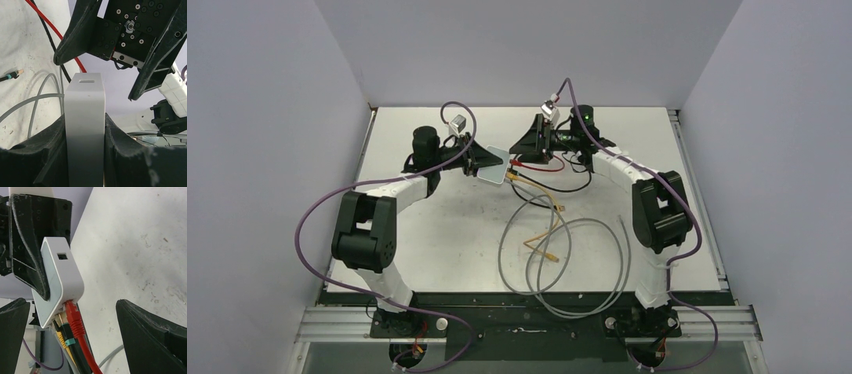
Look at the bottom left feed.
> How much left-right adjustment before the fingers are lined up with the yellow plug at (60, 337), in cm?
1.3 cm left.
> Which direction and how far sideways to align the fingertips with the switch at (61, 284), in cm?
0.9 cm left.
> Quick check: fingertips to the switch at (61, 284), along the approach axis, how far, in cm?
1.2 cm.
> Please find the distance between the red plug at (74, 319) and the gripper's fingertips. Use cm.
1.8 cm.
